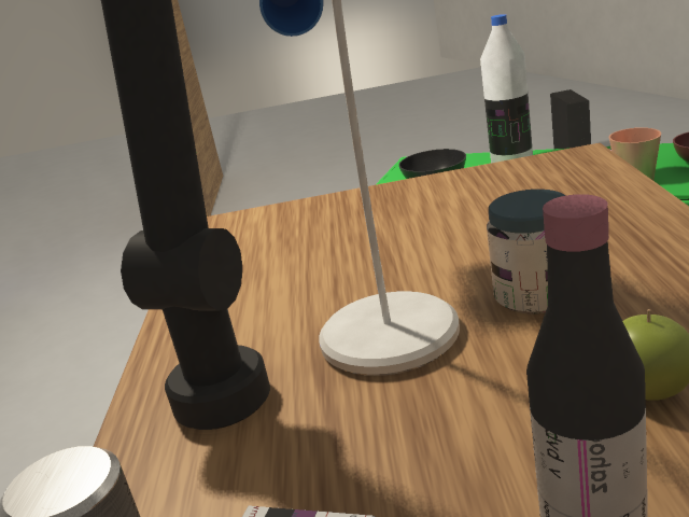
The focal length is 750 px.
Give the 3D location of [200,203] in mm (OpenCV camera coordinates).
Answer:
(-116, -45, 607)

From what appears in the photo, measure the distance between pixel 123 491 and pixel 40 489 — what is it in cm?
4.3

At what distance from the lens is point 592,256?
13.84 inches

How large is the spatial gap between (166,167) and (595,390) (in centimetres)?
36.5

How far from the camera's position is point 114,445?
65.1cm

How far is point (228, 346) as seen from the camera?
25.35 inches

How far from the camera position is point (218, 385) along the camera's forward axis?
0.642 metres

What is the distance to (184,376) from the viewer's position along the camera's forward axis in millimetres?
656

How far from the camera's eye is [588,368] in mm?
365

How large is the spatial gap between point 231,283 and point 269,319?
18.9 cm

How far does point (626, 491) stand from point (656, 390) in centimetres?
17.8

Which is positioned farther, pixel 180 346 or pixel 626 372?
pixel 180 346

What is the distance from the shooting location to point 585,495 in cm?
39.3

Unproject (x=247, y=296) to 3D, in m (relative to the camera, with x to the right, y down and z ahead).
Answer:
(-0.113, 0.044, 0.873)

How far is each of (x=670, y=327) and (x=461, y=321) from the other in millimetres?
222

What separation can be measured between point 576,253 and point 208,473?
36.7 centimetres

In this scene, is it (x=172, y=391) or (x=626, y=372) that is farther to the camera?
(x=172, y=391)

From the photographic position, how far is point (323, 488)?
552mm

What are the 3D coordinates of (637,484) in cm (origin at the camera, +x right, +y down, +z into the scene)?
(15.6, 12.0, 39.5)

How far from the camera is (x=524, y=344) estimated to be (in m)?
0.676
